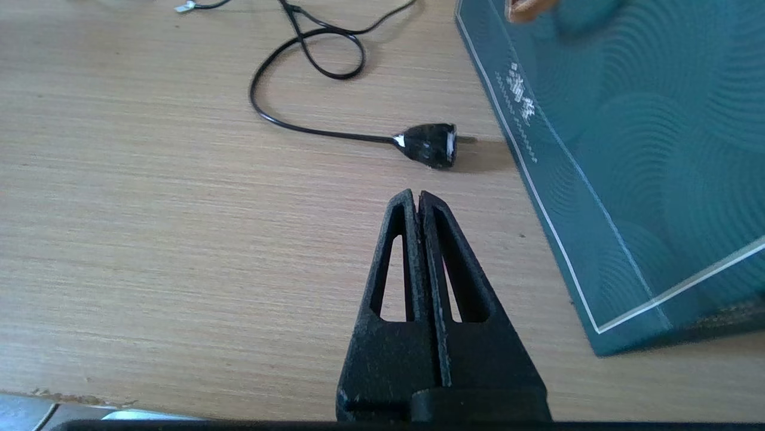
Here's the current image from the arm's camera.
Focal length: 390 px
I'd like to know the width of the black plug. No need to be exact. 1 inch.
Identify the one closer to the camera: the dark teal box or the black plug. The dark teal box.
